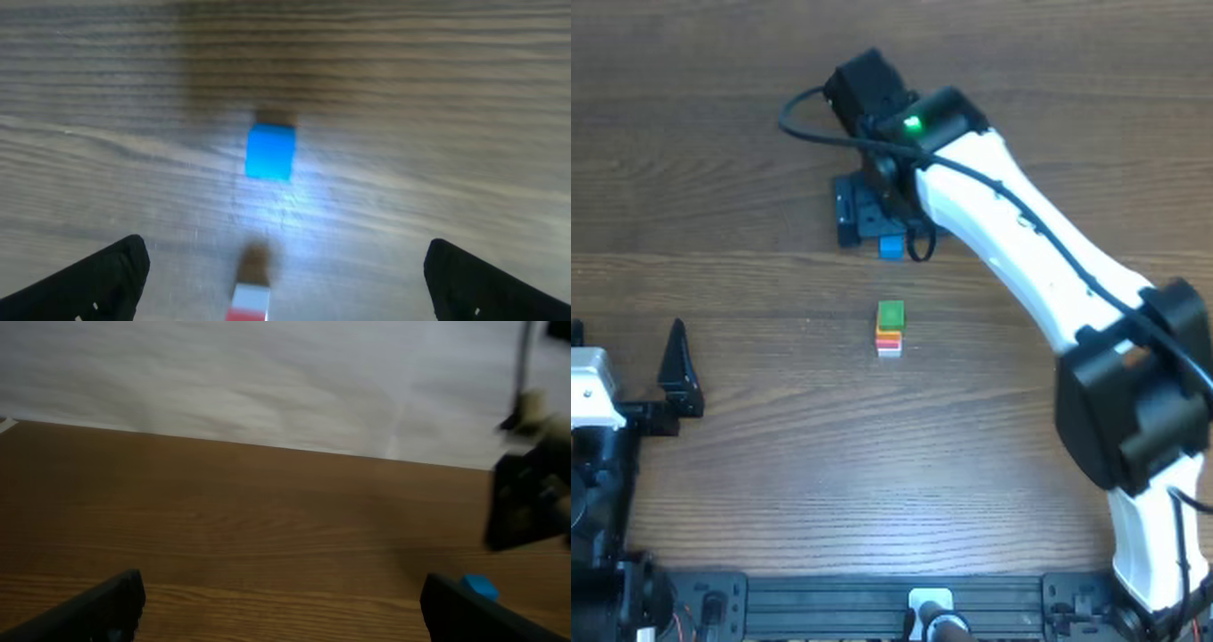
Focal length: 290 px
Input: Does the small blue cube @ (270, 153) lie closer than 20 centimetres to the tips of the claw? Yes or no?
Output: yes
